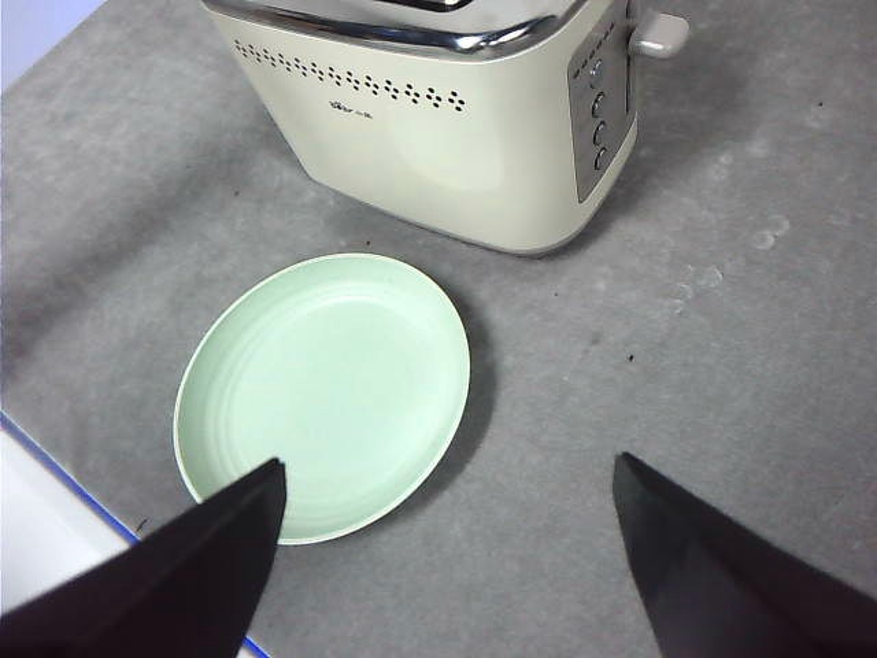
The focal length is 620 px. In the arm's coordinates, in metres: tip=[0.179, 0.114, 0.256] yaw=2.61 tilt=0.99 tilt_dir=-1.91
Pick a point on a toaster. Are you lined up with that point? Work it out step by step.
Toaster: pixel (476, 119)
Where the gripper would land if lowered vertically: (575, 639)
Offset right in the picture ≈ -0.014 m
Offset up in the picture ≈ 0.225 m
Picture right, in the arm's axes = (cos(yaw), sin(yaw)) = (cos(2.61), sin(2.61)) = (-0.862, 0.507)
Picture up, in the arm's axes = (-sin(yaw), cos(yaw)) = (-0.507, -0.862)
Move = offset right × picture right + offset up × picture up = -0.014 × (-0.862, 0.507) + 0.225 × (-0.507, -0.862) = (-0.102, -0.201) m
New position = tip + move = (0.179, 0.114) + (-0.102, -0.201) = (0.077, -0.087) m
Distance to move = √((-0.102)² + (-0.201)²) = 0.225 m
Lined up (within 0.02 m)? 0.225 ≥ 0.02, so no
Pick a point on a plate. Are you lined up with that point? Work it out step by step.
Plate: pixel (333, 370)
Where the gripper would land if lowered vertically: (575, 639)
Offset right in the picture ≈ -0.144 m
Offset up in the picture ≈ 0.165 m
Picture right, in the arm's axes = (cos(yaw), sin(yaw)) = (cos(2.61), sin(2.61)) = (-0.862, 0.507)
Picture up, in the arm's axes = (-sin(yaw), cos(yaw)) = (-0.507, -0.862)
Move = offset right × picture right + offset up × picture up = -0.144 × (-0.862, 0.507) + 0.165 × (-0.507, -0.862) = (0.040, -0.215) m
New position = tip + move = (0.179, 0.114) + (0.040, -0.215) = (0.219, -0.101) m
Distance to move = √(0.040² + (-0.215)²) = 0.219 m
Lined up (within 0.02 m)? 0.219 ≥ 0.02, so no
